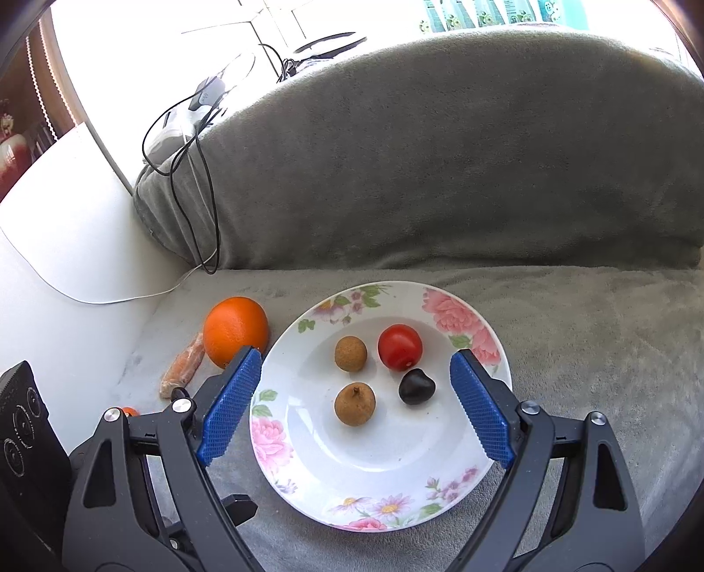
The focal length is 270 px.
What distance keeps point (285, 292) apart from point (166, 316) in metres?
0.260

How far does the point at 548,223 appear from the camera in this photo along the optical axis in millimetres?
185

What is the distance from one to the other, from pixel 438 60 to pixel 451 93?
0.082 feet

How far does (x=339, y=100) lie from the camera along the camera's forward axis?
0.171 m

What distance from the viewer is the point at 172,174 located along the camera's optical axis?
0.268 meters

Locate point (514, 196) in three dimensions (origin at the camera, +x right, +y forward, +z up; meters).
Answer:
(0.128, 0.183, 0.065)

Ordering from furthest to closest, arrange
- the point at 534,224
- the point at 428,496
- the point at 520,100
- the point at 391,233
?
the point at 391,233 > the point at 534,224 > the point at 520,100 > the point at 428,496

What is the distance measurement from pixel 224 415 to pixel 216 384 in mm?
12

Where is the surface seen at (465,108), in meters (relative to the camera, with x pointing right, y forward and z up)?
(0.076, 0.148, 0.115)

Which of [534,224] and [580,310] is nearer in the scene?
[580,310]

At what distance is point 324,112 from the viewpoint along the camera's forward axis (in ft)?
0.598

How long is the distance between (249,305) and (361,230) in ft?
0.431

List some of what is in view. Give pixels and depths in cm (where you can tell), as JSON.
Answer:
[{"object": "white flowered plate", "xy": [445, 458], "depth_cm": 12.4}, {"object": "white wall panel", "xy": [66, 246]}, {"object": "red tomato", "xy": [399, 347], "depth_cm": 17.4}, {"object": "dark round fruit", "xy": [416, 386], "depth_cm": 15.8}, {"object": "peeled citrus segment", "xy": [184, 365], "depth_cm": 25.8}]

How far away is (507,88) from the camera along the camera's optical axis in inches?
4.88

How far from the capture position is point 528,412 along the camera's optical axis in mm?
64

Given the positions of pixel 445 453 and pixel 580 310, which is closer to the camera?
pixel 445 453

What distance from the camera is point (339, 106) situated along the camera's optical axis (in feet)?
0.574

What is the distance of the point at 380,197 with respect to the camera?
23.1 centimetres
